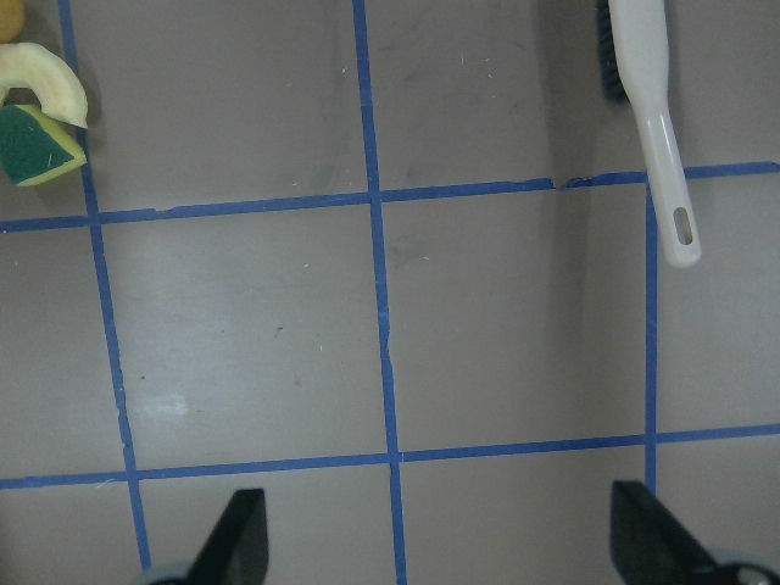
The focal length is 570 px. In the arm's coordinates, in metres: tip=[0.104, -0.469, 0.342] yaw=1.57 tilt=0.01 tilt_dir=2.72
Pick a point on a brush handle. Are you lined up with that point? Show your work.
Brush handle: at (678, 232)
Spot straight below the gripper: (407, 323)
Gap right in the image ≈ 0.196 m
Gap up in the image ≈ 0.074 m
Image right, in the arm's axes = (cos(yaw), sin(yaw)) = (cos(1.57), sin(1.57)) = (0.001, 1.000)
Image up, in the arm's axes = (-sin(yaw), cos(yaw)) = (-1.000, 0.001)
Move = gap right · image right + gap up · image up = 0.196 · (0.001, 1.000) + 0.074 · (-1.000, 0.001) = (-0.074, 0.196) m
New position = tip + move = (0.104, -0.469) + (-0.074, 0.196) = (0.030, -0.273) m
Distance to move = √((-0.074)² + 0.196²) = 0.210 m
Lined up (within 0.02 m)? 0.210 ≥ 0.02, so no
